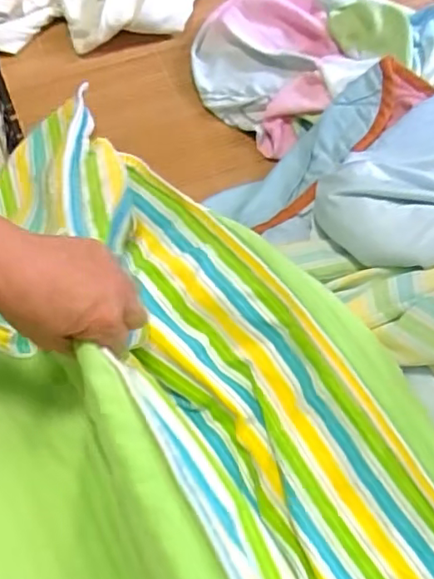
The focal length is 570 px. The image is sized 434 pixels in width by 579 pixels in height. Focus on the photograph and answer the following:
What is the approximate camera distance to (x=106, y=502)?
17.45 inches

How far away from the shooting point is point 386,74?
27.17 inches

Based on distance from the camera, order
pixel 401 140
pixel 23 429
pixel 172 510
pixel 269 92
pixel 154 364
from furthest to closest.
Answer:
pixel 269 92 → pixel 401 140 → pixel 154 364 → pixel 23 429 → pixel 172 510

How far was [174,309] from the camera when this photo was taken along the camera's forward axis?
565mm

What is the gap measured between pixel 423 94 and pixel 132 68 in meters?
0.376

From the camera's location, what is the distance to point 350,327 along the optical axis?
0.528 meters

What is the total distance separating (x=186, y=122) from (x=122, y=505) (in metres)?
0.542

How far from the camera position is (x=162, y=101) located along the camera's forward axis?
0.791 meters

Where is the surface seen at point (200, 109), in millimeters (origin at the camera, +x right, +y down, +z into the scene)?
(-22, -236, 792)

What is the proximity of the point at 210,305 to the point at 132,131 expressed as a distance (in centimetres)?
32.5

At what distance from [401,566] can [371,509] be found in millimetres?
51

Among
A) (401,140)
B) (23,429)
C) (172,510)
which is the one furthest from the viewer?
(401,140)

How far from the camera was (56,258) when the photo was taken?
1.262ft

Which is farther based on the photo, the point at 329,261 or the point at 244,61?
the point at 244,61

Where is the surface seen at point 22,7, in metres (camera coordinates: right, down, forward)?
(-0.262, -0.374, 0.814)

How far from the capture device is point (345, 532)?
0.489 metres

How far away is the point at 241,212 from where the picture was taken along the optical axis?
69.3cm

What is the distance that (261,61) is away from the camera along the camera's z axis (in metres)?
0.787

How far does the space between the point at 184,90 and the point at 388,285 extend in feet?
1.397

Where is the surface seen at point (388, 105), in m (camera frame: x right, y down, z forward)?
(0.195, -0.205, 0.680)

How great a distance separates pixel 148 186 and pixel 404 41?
0.356 metres

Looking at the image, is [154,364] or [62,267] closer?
[62,267]

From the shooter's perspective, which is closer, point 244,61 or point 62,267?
point 62,267
